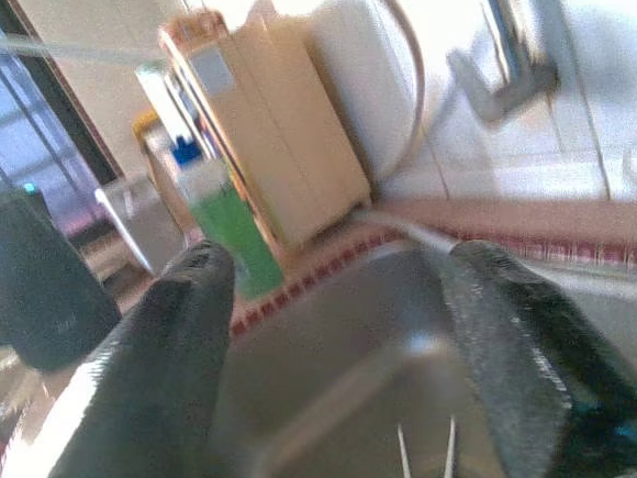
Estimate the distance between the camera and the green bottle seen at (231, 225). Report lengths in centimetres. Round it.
48 centimeters
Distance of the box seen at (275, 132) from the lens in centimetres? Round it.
53 centimeters
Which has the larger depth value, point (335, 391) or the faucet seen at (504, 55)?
point (335, 391)
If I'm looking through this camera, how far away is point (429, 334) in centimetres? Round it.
50 centimeters
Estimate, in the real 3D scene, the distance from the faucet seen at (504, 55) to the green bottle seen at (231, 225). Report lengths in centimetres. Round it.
31 centimeters
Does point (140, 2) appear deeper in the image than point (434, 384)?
yes
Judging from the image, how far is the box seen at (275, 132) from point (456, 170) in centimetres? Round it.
22 centimeters
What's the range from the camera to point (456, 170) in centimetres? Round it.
48 centimeters
